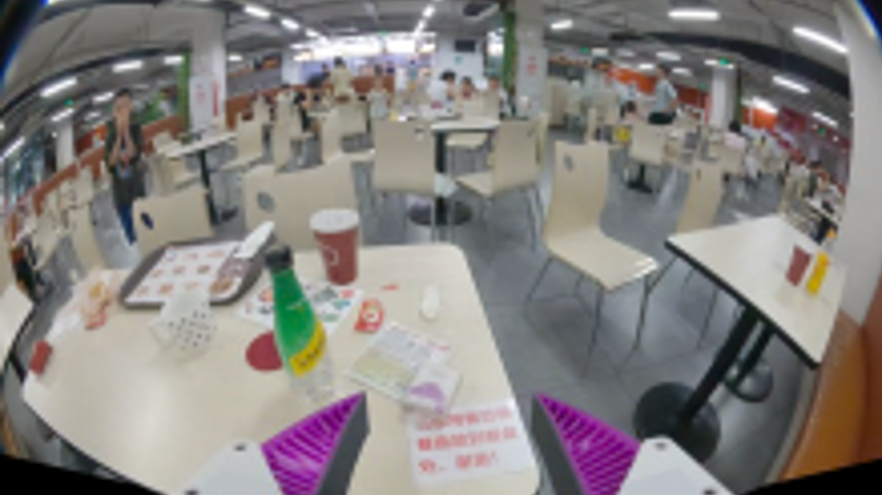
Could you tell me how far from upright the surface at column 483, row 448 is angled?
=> about 89°
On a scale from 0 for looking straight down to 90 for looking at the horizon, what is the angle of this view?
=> about 61°
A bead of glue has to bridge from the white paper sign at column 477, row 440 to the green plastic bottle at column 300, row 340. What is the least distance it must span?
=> about 10 cm
